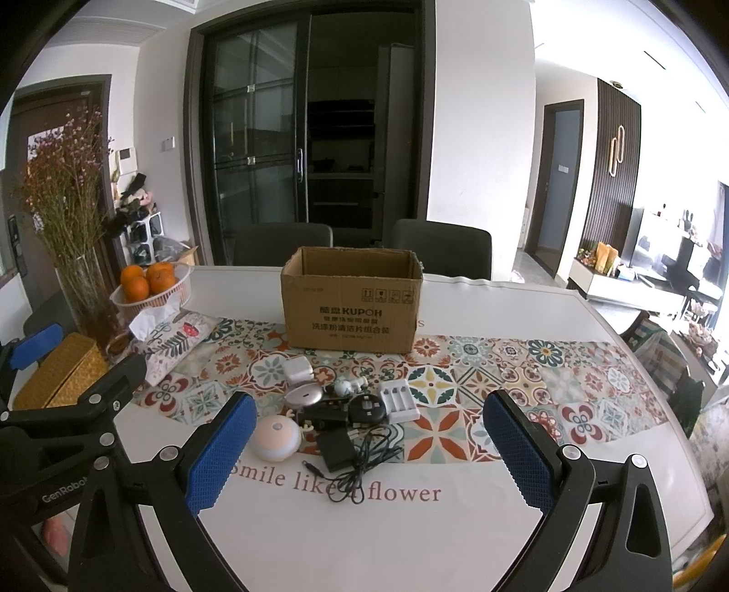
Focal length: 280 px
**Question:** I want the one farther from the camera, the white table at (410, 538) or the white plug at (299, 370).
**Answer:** white plug

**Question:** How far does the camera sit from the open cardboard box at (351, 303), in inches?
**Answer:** 17.7

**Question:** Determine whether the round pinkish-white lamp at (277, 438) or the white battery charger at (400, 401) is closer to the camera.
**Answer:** round pinkish-white lamp

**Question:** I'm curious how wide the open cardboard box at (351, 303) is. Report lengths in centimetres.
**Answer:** 22.4

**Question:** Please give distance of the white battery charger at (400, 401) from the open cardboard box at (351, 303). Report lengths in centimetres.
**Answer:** 17.3

